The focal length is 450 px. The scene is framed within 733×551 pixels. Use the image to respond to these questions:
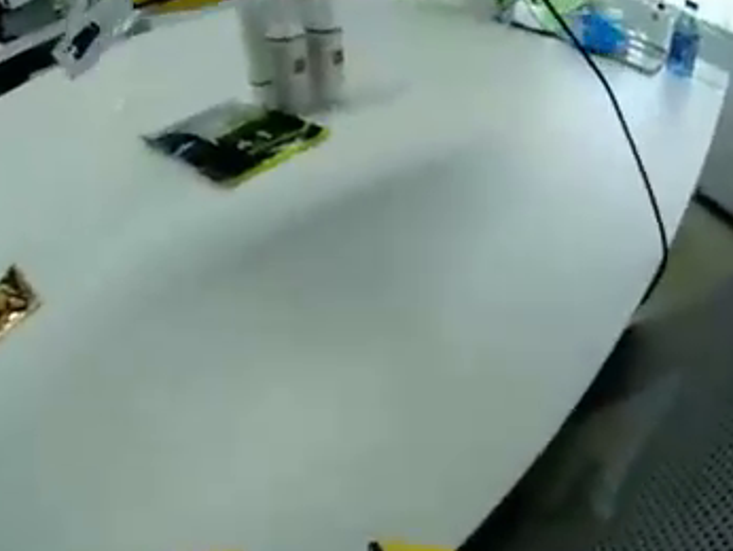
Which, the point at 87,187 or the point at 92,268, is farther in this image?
the point at 87,187

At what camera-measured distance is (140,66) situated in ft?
2.09

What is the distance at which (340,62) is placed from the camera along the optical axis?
16.16 inches

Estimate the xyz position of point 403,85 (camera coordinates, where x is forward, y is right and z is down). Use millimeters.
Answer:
(490, 47, -221)

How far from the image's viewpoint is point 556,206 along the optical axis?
1.035ft

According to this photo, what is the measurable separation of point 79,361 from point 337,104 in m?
0.34

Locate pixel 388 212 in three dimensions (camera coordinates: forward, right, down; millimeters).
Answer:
(297, 15, -42)

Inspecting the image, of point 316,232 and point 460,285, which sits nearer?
point 460,285

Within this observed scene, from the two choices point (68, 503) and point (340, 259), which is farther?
point (340, 259)

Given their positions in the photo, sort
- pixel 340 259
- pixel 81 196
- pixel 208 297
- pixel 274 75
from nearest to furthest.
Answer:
pixel 208 297 → pixel 340 259 → pixel 81 196 → pixel 274 75

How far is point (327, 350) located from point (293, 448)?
0.175 ft

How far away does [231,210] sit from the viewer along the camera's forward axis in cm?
29.8

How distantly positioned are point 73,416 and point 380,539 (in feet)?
0.52

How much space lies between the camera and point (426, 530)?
15.1 cm

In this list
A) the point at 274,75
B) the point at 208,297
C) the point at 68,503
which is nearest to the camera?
the point at 68,503

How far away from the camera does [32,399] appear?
7.19 inches

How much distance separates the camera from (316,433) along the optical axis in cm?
18.1

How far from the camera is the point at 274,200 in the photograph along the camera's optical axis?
0.31 metres

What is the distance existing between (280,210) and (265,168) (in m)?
0.06

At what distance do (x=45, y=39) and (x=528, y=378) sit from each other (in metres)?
2.65

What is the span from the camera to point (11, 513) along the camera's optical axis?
0.446 feet

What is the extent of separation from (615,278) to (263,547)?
0.25m

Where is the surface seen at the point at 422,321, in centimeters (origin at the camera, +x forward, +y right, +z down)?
(22.9, 2.9, 2.3)
